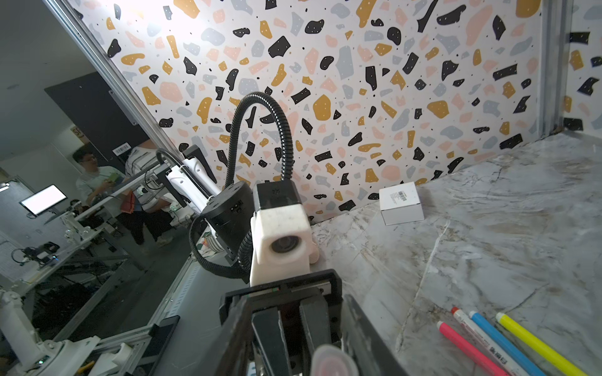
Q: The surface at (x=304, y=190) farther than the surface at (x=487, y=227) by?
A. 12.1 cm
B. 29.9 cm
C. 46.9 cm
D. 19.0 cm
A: B.
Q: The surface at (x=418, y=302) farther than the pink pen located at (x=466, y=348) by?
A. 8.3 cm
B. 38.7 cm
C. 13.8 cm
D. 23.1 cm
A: A.
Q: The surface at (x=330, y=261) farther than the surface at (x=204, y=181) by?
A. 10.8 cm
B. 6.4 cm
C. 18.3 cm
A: C.
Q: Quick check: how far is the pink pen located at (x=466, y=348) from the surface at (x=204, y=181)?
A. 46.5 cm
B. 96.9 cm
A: A.
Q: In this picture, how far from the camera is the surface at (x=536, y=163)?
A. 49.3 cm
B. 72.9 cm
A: A.
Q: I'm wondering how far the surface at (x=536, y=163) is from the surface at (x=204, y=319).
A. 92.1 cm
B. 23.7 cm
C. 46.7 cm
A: A.
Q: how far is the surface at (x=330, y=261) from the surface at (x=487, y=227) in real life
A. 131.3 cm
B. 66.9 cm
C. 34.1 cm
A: C.
